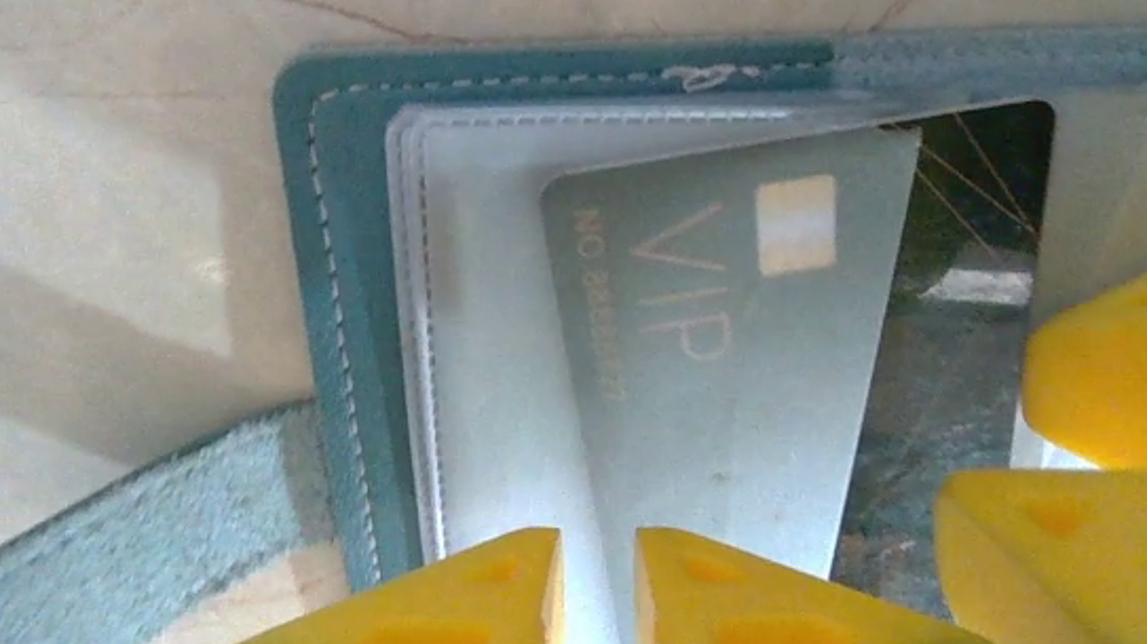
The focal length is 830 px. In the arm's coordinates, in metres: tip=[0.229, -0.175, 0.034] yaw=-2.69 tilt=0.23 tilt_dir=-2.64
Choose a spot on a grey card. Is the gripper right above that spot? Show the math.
Grey card: at (723, 275)
Where the gripper would land: (577, 503)
Error right in the picture ≈ 0.016 m
Error up in the picture ≈ 0.031 m
Picture right, in the arm's axes = (cos(yaw), sin(yaw)) = (cos(-2.69), sin(-2.69)) = (-0.900, -0.436)
Picture up, in the arm's axes = (-sin(yaw), cos(yaw)) = (0.436, -0.900)
Move = error right × picture right + error up × picture up = 0.016 × (-0.900, -0.436) + 0.031 × (0.436, -0.900) = (-0.001, -0.035) m
Target = tip + move = (0.229, -0.175) + (-0.001, -0.035) = (0.228, -0.210) m
Distance to move = √((-0.001)² + (-0.035)²) = 0.035 m
Lined up (within 0.02 m)? 0.035 ≥ 0.02, so no
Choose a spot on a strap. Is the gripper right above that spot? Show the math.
Strap: at (81, 590)
Where the gripper would land: (577, 503)
Error right in the picture ≈ -0.053 m
Error up in the picture ≈ 0.005 m, ignoring height (the point only appears below the landing spot because of the viewpoint)
Picture right, in the arm's axes = (cos(yaw), sin(yaw)) = (cos(-2.69), sin(-2.69)) = (-0.900, -0.436)
Picture up, in the arm's axes = (-sin(yaw), cos(yaw)) = (0.436, -0.900)
Move = error right × picture right + error up × picture up = -0.053 × (-0.900, -0.436) + 0.005 × (0.436, -0.900) = (0.050, 0.019) m
Target = tip + move = (0.229, -0.175) + (0.050, 0.019) = (0.279, -0.156) m
Distance to move = √(0.050² + 0.019²) = 0.053 m
Lined up (within 0.02 m)? 0.053 ≥ 0.02, so no
